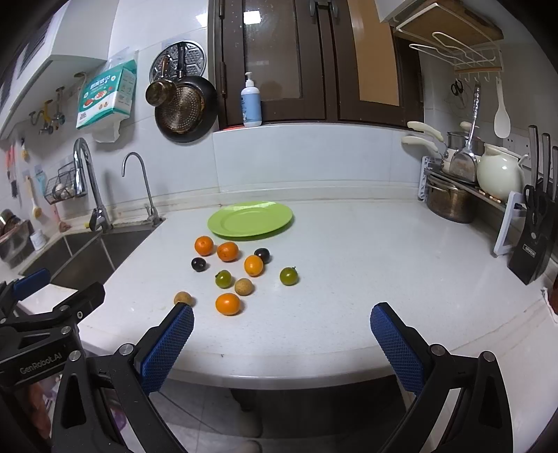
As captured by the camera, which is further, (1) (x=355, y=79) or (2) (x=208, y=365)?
(1) (x=355, y=79)

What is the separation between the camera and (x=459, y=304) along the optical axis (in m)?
0.243

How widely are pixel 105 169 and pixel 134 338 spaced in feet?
2.436

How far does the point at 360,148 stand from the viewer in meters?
0.604

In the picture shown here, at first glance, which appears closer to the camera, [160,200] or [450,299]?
[450,299]

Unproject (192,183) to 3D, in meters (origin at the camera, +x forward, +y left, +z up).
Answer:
(0.655, 0.299, 0.185)

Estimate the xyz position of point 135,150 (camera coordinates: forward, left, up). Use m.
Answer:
(0.581, 0.520, 0.314)

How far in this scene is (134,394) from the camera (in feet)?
0.135

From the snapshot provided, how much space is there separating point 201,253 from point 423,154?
2.500 feet

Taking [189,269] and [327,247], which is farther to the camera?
[327,247]

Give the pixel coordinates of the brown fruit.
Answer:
(182,299)

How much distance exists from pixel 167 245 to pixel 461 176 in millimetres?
809

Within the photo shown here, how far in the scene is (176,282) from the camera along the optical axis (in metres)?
0.343

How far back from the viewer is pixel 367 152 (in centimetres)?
61.0

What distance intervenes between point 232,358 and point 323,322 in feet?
0.400

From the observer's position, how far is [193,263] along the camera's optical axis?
1.181 ft

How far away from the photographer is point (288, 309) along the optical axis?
0.930ft

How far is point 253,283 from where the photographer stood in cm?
33.7
